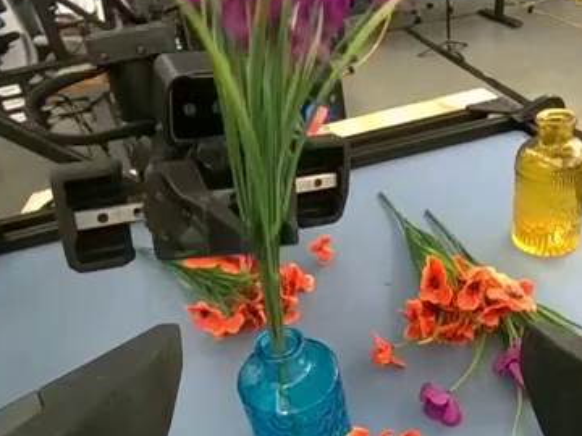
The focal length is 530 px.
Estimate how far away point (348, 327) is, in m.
0.465
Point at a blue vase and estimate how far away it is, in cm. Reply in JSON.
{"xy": [290, 380], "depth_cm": 30.4}
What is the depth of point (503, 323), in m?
0.405
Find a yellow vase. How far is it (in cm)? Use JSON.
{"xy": [552, 163], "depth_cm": 45.4}
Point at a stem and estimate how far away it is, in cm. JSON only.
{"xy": [480, 344], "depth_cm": 41.4}
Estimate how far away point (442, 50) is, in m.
4.005
